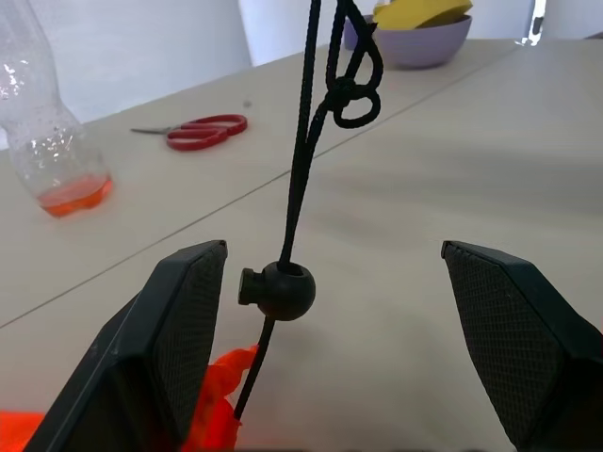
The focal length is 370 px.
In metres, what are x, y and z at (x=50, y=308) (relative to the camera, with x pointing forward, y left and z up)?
(0.209, 0.143, -0.046)

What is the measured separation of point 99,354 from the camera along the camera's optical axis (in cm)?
6.0

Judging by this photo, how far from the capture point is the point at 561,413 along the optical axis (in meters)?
0.06

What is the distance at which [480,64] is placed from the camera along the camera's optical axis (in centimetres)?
52.5

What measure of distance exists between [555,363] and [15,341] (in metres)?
0.23

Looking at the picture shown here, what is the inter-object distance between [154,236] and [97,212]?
8.1 cm

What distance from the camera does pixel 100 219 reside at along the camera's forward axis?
0.955ft

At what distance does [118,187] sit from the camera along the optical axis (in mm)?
337

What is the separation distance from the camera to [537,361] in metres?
0.06

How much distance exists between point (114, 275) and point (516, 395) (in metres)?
0.22

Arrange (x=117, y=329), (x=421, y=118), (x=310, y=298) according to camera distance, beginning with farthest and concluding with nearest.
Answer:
(x=421, y=118) → (x=310, y=298) → (x=117, y=329)

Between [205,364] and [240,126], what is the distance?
35.9cm

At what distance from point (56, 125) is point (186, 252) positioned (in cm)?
26.0

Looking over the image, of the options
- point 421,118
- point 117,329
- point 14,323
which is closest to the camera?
point 117,329

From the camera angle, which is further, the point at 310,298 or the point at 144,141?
the point at 144,141

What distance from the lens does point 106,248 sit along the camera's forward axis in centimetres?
25.4

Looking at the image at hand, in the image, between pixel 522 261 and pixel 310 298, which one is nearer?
pixel 522 261

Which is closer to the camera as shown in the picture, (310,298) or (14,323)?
(310,298)

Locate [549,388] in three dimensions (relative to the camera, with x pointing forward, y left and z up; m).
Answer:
(0.061, -0.041, -0.027)

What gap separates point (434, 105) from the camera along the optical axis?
39.5 cm

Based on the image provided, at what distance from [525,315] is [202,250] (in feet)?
0.23

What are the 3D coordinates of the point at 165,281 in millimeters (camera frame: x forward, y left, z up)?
(71, 26, -10)

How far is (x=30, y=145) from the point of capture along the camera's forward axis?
0.905 feet
